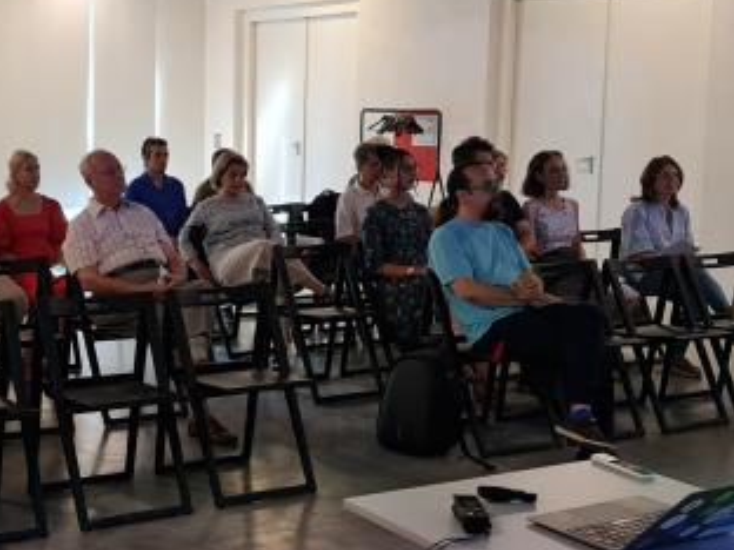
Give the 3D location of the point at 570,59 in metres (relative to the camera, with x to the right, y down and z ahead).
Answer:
(1.51, -1.62, 9.96)

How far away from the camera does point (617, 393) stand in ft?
21.2

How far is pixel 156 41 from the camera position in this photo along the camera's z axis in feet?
45.3

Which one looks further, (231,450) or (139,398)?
(231,450)

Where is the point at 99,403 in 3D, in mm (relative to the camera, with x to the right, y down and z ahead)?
(-857, 415, 4060)

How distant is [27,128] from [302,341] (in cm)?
827

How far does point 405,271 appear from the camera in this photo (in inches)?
225

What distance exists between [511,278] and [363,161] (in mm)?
2140

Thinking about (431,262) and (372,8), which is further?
(372,8)

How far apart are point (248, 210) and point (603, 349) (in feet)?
7.03

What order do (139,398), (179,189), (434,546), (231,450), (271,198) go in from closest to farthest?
1. (434,546)
2. (139,398)
3. (231,450)
4. (179,189)
5. (271,198)

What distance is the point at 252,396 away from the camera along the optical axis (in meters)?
4.65

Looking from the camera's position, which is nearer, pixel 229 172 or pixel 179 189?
pixel 229 172

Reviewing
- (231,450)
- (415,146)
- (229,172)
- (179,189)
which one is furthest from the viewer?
(415,146)

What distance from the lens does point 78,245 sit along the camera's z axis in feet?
17.1

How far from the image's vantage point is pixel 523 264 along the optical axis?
17.1ft

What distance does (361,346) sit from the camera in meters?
7.27

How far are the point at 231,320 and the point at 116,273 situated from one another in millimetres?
1889

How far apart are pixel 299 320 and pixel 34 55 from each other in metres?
8.22

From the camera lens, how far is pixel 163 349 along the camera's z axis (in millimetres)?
4413

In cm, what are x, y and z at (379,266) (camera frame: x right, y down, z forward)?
(5, -4, 585)

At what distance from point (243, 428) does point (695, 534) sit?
3.28 meters

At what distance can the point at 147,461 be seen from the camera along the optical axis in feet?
15.9
